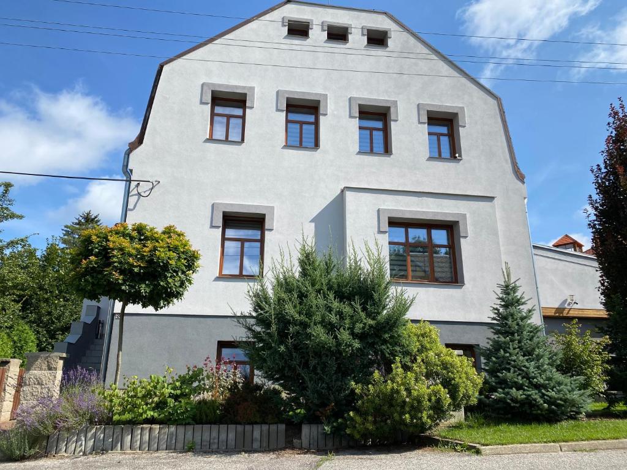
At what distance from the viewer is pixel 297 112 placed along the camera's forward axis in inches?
548

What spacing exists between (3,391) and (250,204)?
6520mm

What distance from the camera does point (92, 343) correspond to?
52.2 ft

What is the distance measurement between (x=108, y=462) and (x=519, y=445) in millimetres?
5742

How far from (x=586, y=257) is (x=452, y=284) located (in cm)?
899

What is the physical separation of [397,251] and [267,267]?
11.4ft

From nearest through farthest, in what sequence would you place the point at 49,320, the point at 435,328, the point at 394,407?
the point at 394,407 → the point at 435,328 → the point at 49,320

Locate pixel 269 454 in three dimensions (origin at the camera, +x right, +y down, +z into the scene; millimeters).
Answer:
(-657, 3247, 7090)

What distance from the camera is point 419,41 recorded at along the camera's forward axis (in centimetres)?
1494

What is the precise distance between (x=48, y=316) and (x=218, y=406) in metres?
20.6

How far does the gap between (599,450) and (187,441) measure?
19.7ft

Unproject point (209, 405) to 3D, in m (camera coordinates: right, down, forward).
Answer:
(-1.69, 2.78, 7.81)

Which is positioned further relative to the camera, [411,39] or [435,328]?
[411,39]

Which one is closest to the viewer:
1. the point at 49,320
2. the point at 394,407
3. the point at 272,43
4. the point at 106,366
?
the point at 394,407

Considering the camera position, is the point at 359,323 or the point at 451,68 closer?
the point at 359,323

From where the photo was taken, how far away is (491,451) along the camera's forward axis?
21.8 feet

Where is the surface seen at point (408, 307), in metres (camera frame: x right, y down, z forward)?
(1.54, 1.18, 7.82)

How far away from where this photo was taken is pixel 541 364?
8.76m

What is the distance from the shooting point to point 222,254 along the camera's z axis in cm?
1220

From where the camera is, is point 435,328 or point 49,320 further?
point 49,320

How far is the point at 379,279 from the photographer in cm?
810

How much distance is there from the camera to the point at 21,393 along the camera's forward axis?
25.8ft

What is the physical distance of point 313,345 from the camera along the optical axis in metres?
7.52
